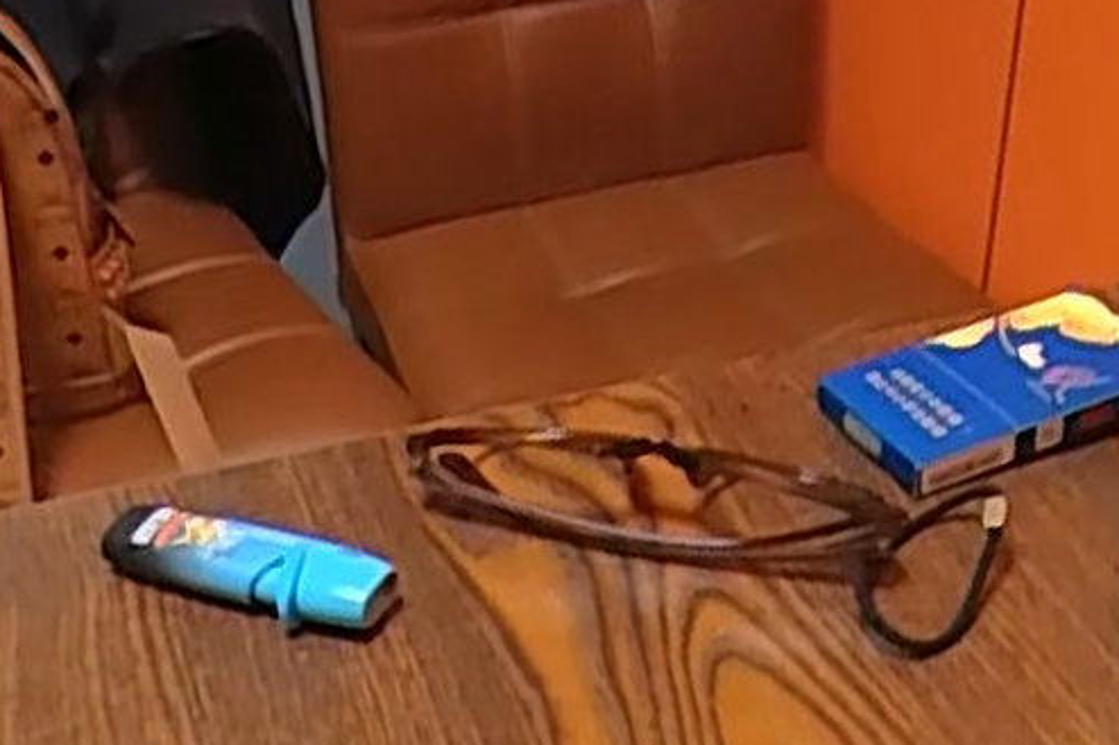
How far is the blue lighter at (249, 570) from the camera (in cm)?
45.5
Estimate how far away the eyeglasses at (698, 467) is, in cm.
48.6
